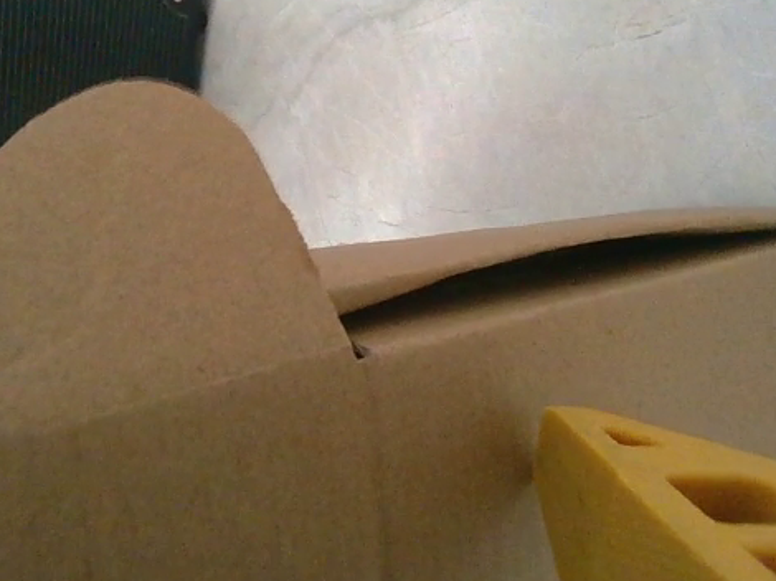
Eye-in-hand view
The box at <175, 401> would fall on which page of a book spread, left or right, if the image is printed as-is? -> Left
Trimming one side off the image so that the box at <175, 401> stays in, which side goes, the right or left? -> Right
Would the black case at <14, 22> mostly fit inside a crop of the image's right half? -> No
